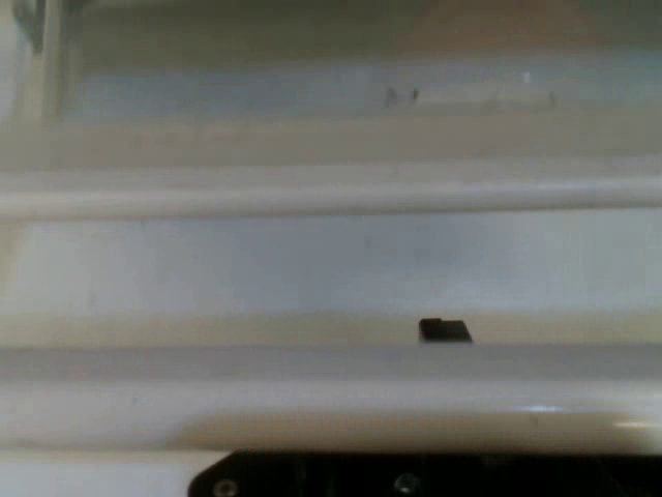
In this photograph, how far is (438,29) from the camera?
342mm

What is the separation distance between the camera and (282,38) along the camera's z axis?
1.147 feet

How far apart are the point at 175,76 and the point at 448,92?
15.0 cm

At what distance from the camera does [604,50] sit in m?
0.331

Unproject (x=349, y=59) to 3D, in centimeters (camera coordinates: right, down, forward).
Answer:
(0.9, -10.3, 34.3)

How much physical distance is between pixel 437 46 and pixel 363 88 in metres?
0.046

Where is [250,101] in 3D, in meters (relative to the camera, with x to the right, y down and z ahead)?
(-0.044, -0.079, 0.341)

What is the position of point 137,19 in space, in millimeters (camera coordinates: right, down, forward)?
(-111, -130, 360)

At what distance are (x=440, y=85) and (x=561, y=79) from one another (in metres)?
0.062

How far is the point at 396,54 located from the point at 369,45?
0.63 inches

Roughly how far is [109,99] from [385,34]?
0.507ft

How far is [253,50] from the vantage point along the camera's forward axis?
349mm

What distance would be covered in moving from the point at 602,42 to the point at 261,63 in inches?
7.16

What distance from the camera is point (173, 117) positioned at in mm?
340

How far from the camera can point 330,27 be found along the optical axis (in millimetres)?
349

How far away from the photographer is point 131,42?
14.03 inches

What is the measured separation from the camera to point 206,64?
1.147 ft

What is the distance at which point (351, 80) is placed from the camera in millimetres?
339
